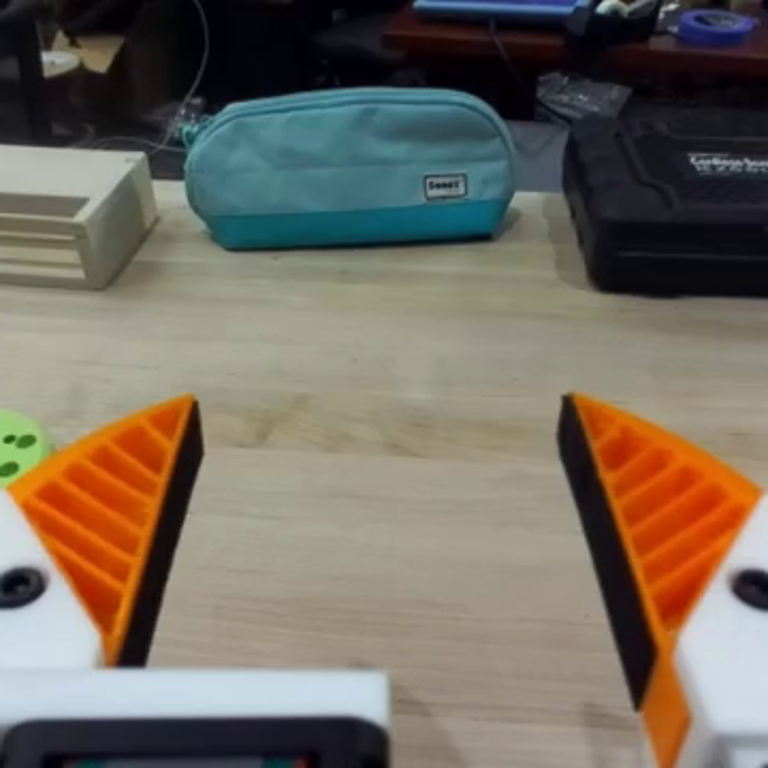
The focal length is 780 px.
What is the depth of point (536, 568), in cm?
34.8
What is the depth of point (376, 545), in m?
0.360
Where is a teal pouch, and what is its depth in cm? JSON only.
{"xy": [350, 167], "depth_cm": 54.9}
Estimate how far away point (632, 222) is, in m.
0.489
